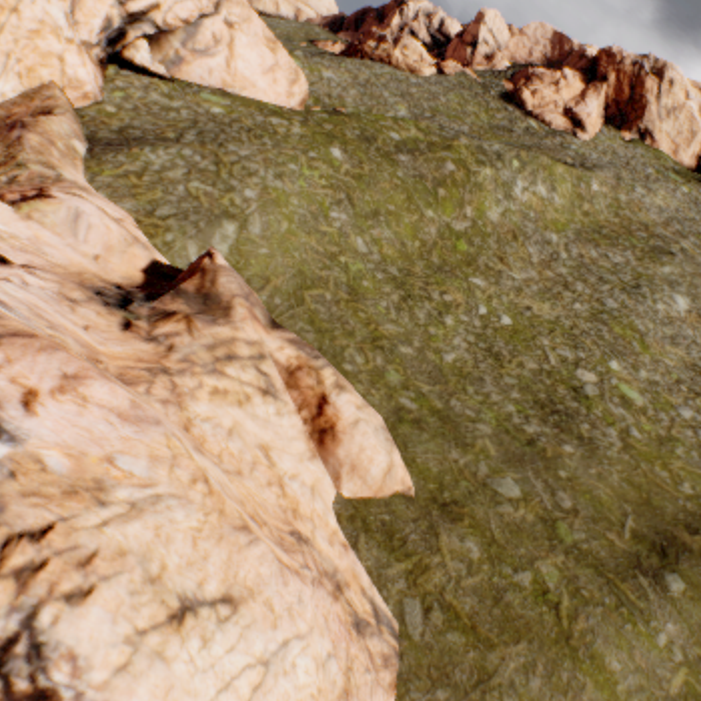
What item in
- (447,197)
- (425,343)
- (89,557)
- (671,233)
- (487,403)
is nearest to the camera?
(89,557)

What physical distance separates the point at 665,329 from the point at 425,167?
20.5m

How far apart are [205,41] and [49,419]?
3723 cm

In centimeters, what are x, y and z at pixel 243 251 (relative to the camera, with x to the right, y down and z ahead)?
(-450, -456, 2958)

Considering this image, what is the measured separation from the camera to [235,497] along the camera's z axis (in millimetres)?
13505

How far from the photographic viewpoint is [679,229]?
59.3 m

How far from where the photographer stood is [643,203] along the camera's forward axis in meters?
61.2

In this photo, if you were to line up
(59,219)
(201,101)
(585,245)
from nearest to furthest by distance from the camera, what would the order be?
(59,219) → (201,101) → (585,245)

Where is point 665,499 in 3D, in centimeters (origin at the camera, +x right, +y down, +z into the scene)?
(1375, 642, 2633)

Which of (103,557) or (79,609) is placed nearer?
(79,609)

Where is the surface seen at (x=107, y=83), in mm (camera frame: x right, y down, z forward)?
(-12789, -14677, 36508)

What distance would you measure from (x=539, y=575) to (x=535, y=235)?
102ft

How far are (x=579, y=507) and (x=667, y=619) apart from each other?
5.03 metres

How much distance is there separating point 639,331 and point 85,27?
121 feet

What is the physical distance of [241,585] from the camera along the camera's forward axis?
10874 millimetres

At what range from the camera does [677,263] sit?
51970mm

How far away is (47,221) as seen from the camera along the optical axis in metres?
23.5

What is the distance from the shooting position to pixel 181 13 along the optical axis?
127 feet

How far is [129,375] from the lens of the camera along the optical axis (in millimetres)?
17099

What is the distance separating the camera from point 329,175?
1455 inches

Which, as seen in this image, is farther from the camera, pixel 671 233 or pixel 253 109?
pixel 671 233

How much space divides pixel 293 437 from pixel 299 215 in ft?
51.8

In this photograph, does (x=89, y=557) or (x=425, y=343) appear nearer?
(x=89, y=557)
